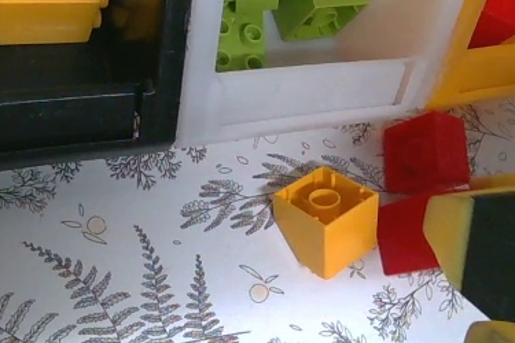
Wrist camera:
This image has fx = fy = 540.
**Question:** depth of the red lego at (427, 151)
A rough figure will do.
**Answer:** 25 cm

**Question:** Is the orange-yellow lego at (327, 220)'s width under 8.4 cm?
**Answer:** yes

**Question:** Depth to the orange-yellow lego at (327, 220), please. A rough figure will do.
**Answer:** 22 cm

